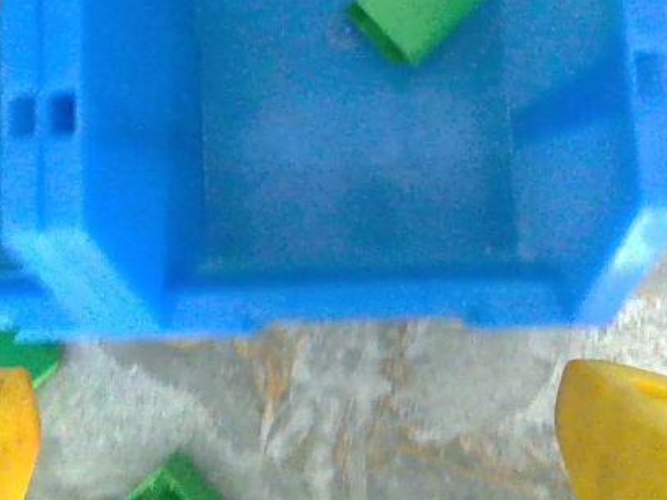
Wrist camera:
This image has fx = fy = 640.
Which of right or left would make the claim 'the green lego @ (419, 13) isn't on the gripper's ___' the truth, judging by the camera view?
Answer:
Left.
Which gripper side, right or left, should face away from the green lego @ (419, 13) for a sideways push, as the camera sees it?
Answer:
Left.
